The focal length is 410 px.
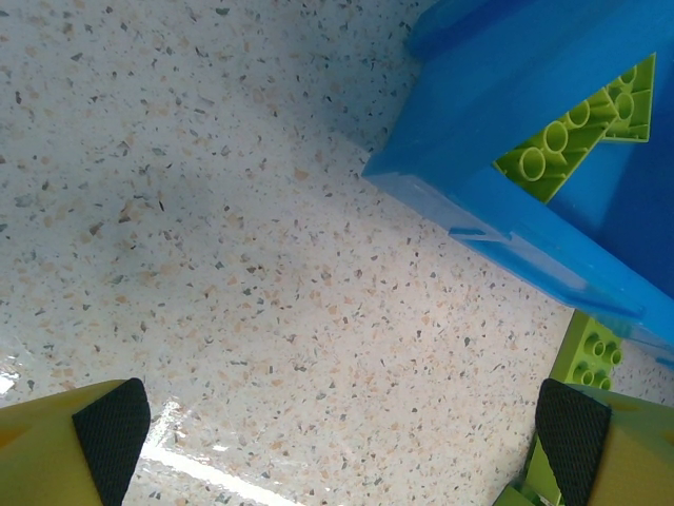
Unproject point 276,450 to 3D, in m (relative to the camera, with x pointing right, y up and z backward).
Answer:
(-0.024, -0.078, -0.161)

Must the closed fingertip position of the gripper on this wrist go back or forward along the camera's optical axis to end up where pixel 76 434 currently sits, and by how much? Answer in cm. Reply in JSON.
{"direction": "back", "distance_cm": 2.3}

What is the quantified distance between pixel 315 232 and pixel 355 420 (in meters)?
0.082

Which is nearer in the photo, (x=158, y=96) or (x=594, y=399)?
(x=594, y=399)

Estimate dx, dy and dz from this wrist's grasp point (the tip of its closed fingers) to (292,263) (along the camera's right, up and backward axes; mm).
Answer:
(-18, 30, -61)

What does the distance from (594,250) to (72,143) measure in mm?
170

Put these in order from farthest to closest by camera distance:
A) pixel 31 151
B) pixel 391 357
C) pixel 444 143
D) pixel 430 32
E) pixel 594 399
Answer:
pixel 391 357 > pixel 430 32 > pixel 31 151 > pixel 444 143 > pixel 594 399

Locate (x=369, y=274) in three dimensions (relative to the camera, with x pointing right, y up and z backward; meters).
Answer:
(0.013, -0.009, -0.168)

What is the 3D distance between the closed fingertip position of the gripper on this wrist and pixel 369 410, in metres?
0.090

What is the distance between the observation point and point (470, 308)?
0.190m

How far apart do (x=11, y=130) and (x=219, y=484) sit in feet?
0.451

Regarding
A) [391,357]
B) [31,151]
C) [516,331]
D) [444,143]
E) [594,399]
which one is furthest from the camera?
[516,331]

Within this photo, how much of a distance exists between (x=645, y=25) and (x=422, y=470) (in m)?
0.186

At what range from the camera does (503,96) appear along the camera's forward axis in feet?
0.288

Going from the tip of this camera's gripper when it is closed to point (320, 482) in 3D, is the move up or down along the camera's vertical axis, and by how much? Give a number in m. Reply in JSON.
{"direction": "down", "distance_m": 0.062}

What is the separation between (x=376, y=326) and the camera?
0.563 feet

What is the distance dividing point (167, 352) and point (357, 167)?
0.318ft

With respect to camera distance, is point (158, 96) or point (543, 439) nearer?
point (543, 439)

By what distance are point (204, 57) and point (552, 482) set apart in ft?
0.798

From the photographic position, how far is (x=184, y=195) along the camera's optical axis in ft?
0.450

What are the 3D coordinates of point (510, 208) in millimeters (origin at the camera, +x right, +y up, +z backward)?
(51, 13, -120)

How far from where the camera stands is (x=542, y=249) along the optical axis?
0.130 meters

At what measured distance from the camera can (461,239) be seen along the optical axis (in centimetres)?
14.8

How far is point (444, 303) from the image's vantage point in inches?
7.24

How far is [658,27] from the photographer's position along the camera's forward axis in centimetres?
6.9

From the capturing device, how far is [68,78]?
0.121 m

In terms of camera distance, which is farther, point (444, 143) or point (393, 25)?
point (393, 25)
